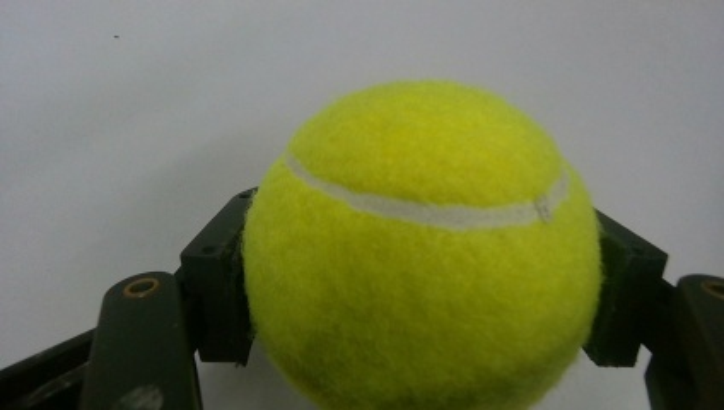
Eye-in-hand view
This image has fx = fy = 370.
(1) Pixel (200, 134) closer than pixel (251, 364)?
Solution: No.
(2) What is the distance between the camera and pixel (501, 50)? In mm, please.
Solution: 173mm.
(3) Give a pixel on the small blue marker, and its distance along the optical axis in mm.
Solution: Small blue marker not visible.
